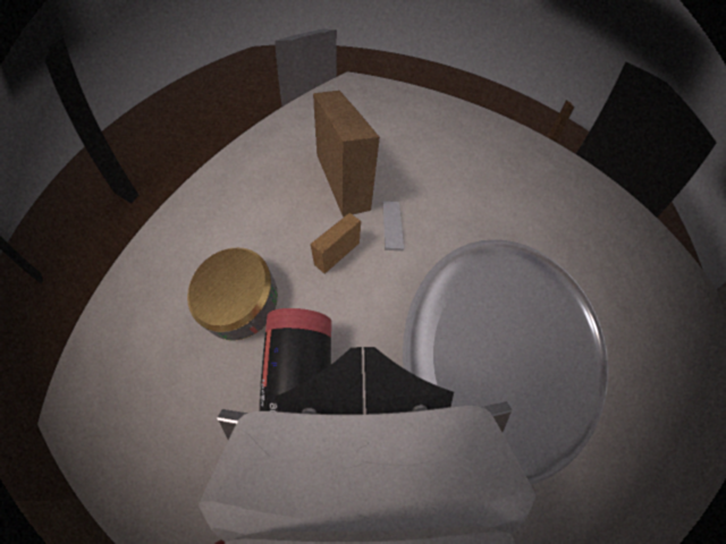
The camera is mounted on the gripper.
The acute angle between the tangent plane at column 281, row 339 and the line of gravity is 75 degrees.
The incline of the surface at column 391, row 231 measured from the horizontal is 0 degrees.
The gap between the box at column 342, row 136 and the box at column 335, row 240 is 29 mm.
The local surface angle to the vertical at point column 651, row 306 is 90 degrees.
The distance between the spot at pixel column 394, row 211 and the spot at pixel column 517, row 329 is 192 mm.
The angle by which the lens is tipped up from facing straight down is 30 degrees.
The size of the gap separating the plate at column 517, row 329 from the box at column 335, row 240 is 79 mm.
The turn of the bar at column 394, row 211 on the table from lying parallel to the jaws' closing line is 88 degrees.
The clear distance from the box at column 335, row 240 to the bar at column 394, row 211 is 27 mm.
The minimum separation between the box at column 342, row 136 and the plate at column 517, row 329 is 105 mm.
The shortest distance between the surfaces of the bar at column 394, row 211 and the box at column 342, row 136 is 14 mm.
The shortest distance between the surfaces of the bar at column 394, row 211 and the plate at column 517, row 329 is 43 mm.
